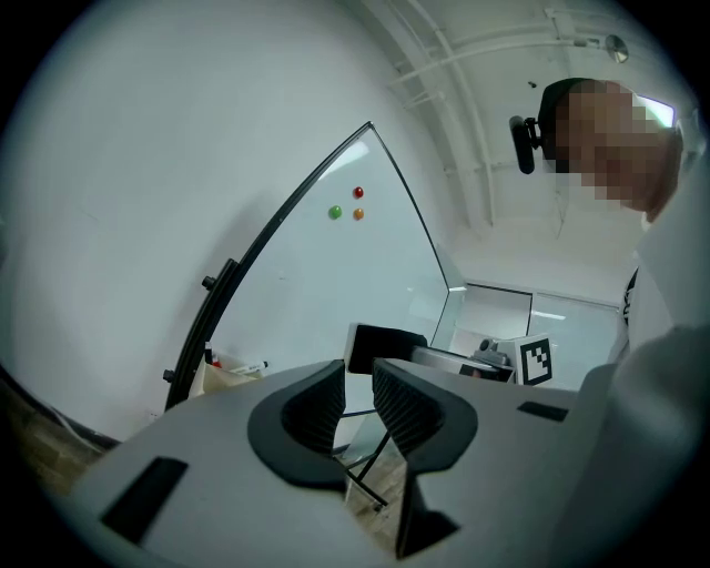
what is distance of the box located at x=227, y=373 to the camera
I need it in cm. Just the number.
22
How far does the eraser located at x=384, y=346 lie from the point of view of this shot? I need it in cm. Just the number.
18
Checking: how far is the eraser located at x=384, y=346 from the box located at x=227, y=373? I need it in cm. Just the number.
26
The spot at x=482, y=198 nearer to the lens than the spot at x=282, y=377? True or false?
False.
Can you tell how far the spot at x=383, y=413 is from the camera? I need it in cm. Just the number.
9
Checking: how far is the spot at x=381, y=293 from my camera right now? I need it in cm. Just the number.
56
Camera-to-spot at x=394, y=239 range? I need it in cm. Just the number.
58
